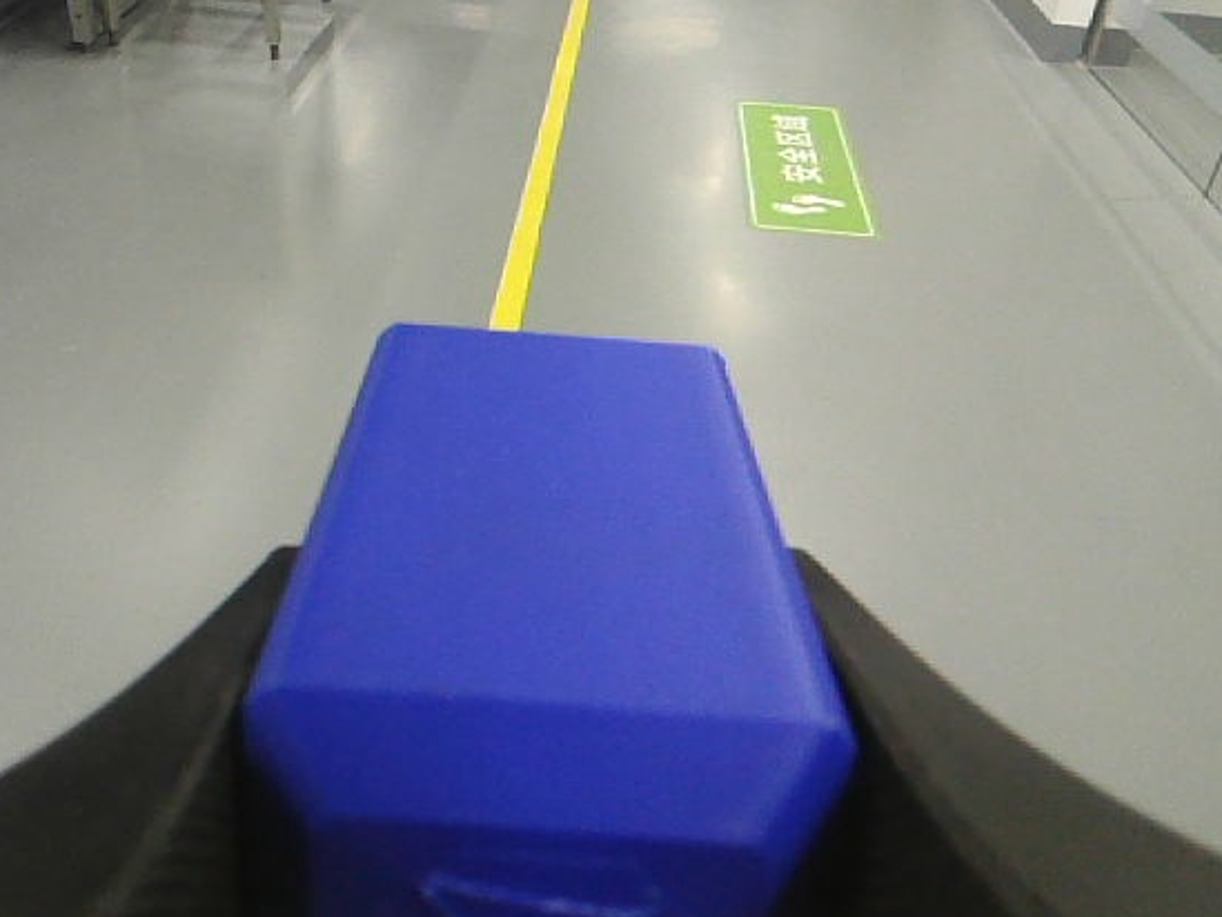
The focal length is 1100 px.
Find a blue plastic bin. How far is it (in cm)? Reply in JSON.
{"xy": [541, 699], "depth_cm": 8.5}
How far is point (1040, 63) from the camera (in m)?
3.40
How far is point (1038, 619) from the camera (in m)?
1.47
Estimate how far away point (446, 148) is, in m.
2.65
